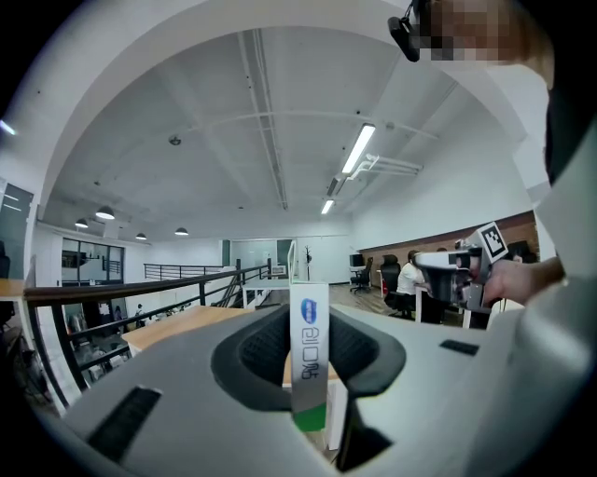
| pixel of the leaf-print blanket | not in frame |
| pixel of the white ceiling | x=262, y=113 |
